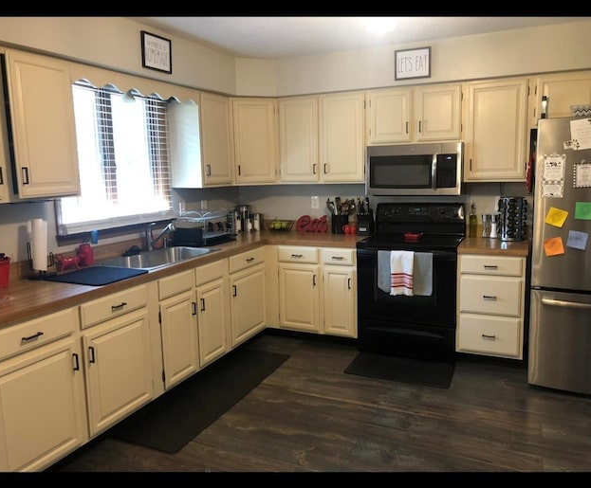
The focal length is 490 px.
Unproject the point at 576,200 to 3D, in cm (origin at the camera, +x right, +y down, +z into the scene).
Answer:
(165, -26, 289)

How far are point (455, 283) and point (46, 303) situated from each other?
8.47 ft

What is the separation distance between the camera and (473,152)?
3.67m

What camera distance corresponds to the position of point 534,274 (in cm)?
305

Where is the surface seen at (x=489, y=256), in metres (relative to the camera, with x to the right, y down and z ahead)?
(1.33, 0.08, 3.36)

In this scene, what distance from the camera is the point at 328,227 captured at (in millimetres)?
4411

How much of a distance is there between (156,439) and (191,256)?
133 centimetres

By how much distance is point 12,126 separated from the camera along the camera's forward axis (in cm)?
237

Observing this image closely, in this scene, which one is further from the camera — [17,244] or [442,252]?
[442,252]

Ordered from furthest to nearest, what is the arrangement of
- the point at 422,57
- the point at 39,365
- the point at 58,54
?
the point at 422,57 > the point at 58,54 > the point at 39,365

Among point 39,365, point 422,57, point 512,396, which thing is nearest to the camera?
point 39,365

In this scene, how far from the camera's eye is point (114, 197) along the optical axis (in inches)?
135

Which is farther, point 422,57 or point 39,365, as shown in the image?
point 422,57

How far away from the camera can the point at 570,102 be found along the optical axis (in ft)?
11.1

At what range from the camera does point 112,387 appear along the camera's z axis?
2561 mm

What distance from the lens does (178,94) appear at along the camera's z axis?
3.59 m

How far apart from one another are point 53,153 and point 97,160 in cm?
68

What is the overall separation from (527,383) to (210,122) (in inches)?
118

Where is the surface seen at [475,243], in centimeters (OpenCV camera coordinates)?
(131, -1, 359)

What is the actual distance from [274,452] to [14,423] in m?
1.20

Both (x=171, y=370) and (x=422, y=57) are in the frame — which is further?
(x=422, y=57)

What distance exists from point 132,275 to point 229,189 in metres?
2.11

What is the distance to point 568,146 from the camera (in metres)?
2.88
